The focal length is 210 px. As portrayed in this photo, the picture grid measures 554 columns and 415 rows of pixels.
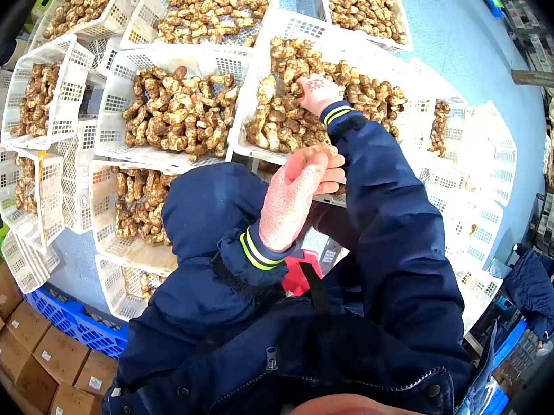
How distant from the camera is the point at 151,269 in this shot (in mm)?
611

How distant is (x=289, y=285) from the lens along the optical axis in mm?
611

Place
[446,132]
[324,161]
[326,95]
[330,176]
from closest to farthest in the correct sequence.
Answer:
[324,161], [330,176], [326,95], [446,132]

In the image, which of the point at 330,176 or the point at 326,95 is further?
the point at 326,95

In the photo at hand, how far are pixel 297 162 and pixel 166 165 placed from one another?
0.447 m

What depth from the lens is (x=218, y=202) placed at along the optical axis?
271 millimetres

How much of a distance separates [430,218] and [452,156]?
0.855 m

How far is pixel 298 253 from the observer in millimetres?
833

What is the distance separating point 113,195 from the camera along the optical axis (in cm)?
65.0

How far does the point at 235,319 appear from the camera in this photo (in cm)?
23.6

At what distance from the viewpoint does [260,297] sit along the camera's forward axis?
0.874 ft

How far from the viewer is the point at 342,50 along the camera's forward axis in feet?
1.336

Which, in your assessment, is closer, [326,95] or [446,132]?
[326,95]

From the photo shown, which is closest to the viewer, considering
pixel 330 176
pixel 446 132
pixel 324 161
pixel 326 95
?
pixel 324 161

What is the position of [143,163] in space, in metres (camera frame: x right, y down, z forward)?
(-0.386, -0.127, 0.523)

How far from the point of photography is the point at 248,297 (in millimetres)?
247

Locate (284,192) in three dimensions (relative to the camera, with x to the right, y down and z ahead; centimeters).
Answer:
(0.9, -1.6, 23.1)

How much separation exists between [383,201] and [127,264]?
0.773m

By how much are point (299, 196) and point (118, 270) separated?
919 mm

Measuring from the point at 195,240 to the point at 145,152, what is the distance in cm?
46.5

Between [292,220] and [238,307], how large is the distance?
12.5cm

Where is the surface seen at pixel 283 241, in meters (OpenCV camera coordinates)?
(0.008, 0.038, 0.239)
